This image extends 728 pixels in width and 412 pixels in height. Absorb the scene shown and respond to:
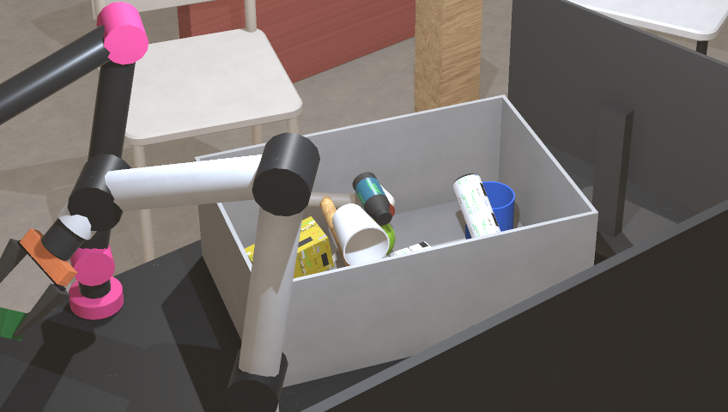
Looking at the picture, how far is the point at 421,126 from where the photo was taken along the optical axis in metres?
3.175

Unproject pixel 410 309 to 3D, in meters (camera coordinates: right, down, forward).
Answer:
(0.079, 0.174, 2.881)

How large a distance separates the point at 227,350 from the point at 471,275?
1.453 feet

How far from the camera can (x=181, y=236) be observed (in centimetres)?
446.1

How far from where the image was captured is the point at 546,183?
3081 mm

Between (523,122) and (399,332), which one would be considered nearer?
(399,332)

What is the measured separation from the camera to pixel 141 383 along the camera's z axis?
289.3 centimetres

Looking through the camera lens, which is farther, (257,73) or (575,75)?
(257,73)

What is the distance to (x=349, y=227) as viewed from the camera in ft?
9.617

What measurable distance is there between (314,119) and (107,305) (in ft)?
6.441

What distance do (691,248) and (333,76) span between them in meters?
2.432

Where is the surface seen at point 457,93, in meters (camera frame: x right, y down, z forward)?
(0.263, -0.316, 4.830)

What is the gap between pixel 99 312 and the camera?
3.016 meters

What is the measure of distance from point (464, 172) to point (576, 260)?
400mm

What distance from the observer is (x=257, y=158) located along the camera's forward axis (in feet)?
8.121

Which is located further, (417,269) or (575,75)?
(575,75)

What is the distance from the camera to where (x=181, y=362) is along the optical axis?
2.934 m
